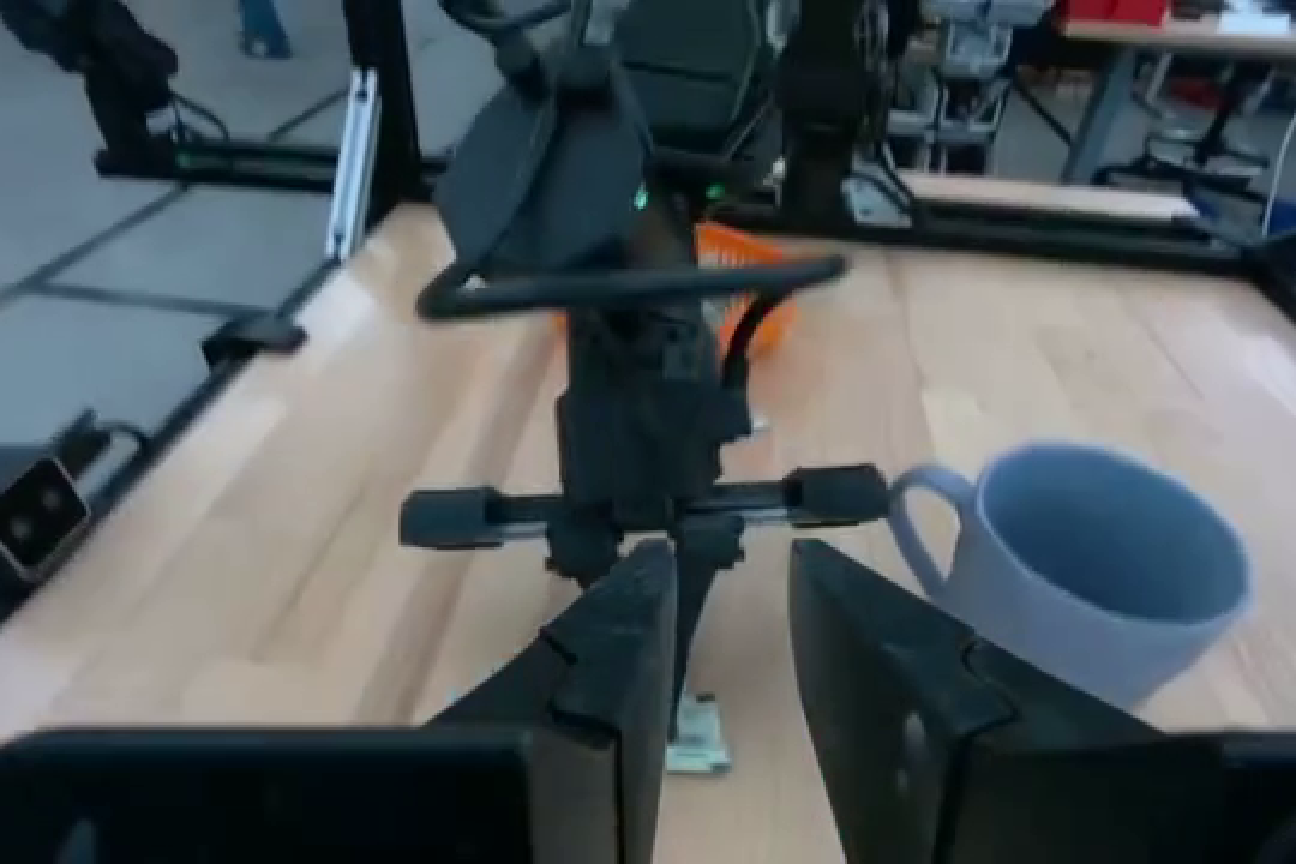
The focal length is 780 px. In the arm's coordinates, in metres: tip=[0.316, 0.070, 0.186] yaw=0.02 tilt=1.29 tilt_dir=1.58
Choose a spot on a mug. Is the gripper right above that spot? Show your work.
Mug: pixel (1093, 565)
Going straight down, the gripper lands: below the image
Offset right in the image ≈ 0.162 m
Offset up in the image ≈ 0.132 m
Image right, in the arm's axes = (cos(yaw), sin(yaw)) = (cos(0.02), sin(0.02)) = (1.000, 0.020)
Image up, in the arm's axes = (-sin(yaw), cos(yaw)) = (-0.020, 1.000)
Move = offset right × image right + offset up × image up = 0.162 × (1.000, 0.020) + 0.132 × (-0.020, 1.000) = (0.159, 0.135) m
New position = tip + move = (0.316, 0.070) + (0.159, 0.135) = (0.475, 0.205) m
Length of the move = √(0.159² + 0.135²) = 0.209 m
Lined up (within 0.02 m)? 0.209 ≥ 0.02, so no
